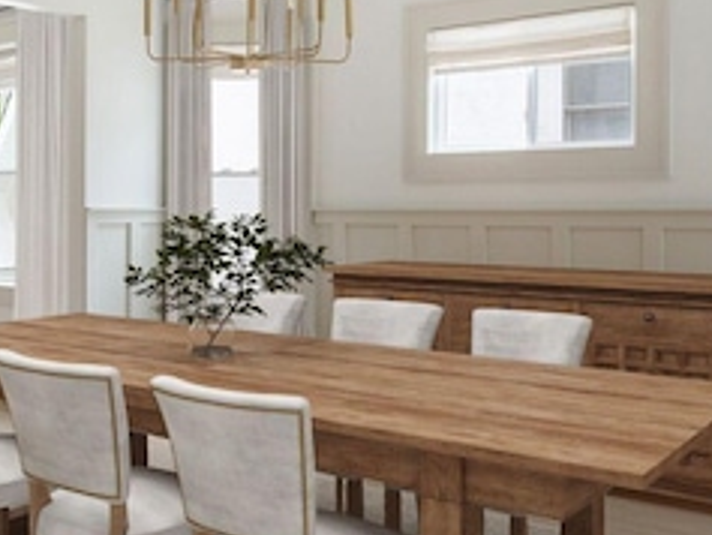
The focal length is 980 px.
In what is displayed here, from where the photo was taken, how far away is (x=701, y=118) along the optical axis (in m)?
5.10

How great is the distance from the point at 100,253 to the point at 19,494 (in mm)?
2994

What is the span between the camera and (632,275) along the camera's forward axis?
4946mm

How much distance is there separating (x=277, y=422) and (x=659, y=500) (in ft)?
9.68

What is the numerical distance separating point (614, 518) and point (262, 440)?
263 centimetres

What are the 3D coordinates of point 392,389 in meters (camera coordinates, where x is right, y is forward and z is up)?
(0.08, 2.81, -0.33)

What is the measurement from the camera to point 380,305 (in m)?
4.04

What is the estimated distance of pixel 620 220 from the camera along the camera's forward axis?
5.26 metres

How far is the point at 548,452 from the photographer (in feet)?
7.23

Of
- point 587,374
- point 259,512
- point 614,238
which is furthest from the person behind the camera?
point 614,238

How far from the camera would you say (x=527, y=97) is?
554 cm

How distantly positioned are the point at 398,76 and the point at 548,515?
3886 millimetres

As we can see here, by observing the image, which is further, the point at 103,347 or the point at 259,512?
the point at 103,347

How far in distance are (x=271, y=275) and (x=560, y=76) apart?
113 inches

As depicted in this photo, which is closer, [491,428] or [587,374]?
[491,428]

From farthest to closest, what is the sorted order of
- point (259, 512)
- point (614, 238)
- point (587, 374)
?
point (614, 238) → point (587, 374) → point (259, 512)

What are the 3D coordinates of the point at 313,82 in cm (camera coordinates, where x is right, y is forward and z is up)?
(-27, 602, 113)

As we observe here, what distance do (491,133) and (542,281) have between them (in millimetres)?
1204

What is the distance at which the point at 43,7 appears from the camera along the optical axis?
5300 millimetres

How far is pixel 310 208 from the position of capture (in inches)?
238

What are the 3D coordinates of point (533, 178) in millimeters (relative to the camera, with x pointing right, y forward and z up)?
(884, 5499, 477)

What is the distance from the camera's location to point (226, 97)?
6.27 metres
